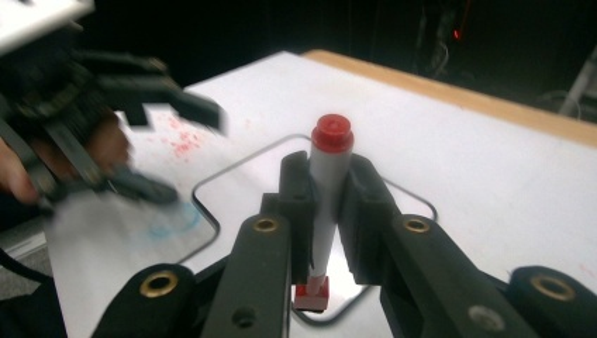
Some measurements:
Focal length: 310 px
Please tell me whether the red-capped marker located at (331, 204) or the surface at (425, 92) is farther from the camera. the surface at (425, 92)
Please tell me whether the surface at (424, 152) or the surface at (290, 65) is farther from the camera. the surface at (290, 65)
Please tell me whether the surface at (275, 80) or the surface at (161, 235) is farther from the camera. the surface at (275, 80)
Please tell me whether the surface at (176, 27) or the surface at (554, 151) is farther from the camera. the surface at (176, 27)
